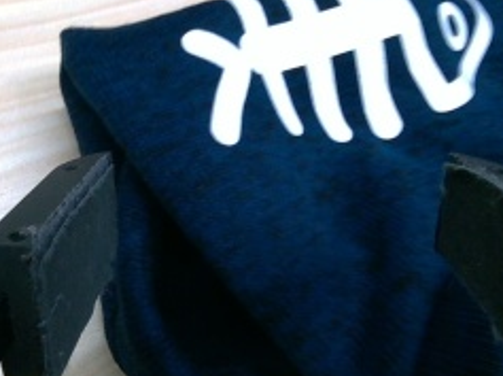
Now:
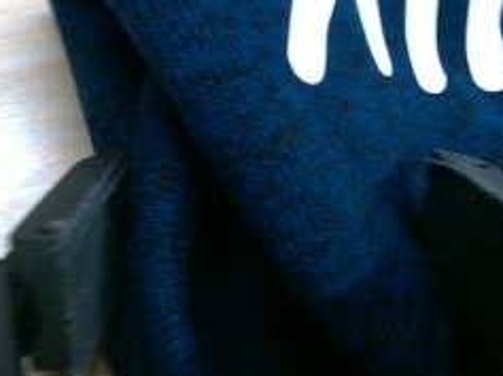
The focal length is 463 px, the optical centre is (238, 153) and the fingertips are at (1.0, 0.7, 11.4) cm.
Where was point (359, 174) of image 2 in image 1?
[273, 199]
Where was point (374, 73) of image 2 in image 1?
[284, 134]
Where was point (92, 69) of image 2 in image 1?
[91, 149]
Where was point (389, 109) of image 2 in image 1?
[300, 155]
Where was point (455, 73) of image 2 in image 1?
[358, 127]
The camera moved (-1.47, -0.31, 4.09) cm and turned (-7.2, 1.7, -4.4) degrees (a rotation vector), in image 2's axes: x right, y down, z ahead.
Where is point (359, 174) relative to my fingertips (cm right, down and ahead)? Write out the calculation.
In image 1: (273, 199)
Lens distortion: small
With the camera's turn undone = (273, 199) rotated by (7.2, -1.7, 4.4) degrees = (258, 143)
Disparity in x = 258 - 359 = -101 px
Pixels from centre = 258 - 238 = 20 px
Depth = (focal length * move right - pixels from centre * move ahead) / disparity = (463 * (-1.47) - 20 * 4.09) / (-101) = (-680.61 - 81.8) / (-101) = -762.41 / (-101) = 7.5 cm
Right of the camera = (x - centre x) * depth / focal length = (359 - 238) * 7.5 / 463 = 2.0 cm
Down from the camera = (y - centre y) * depth / focal length = (174 - 153) * 7.5 / 463 = 0.3 cm
From the fingertips = (right, down, depth) - fingertips = (2.0, 0.3, 7.5) - (1.0, 0.7, 11.4) = (1.0, -0.4, -3.9) cm
Between the fingers? maybe
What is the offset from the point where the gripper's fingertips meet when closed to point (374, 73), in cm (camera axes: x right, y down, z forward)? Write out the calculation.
In image 1: (284, 134)
Lens distortion: small
With the camera's turn undone = (284, 134) rotated by (7.2, -1.7, 4.4) degrees = (274, 78)
Disparity in x = 274 - 374 = -100 px
Pixels from centre = 274 - 238 = 36 px
Depth = (focal length * move right - pixels from centre * move ahead) / disparity = (463 * (-1.47) - 36 * 4.09) / (-100) = (-680.61 - 147.24) / (-100) = -827.85 / (-100) = 8.3 cm
Right of the camera = (x - centre x) * depth / focal length = (374 - 238) * 8.3 / 463 = 2.4 cm
Down from the camera = (y - centre y) * depth / focal length = (73 - 153) * 8.3 / 463 = -1.4 cm
From the fingertips = (right, down, depth) - fingertips = (2.4, -1.4, 8.3) - (1.0, 0.7, 11.4) = (1.4, -2.1, -3.1) cm
Between the fingers? no
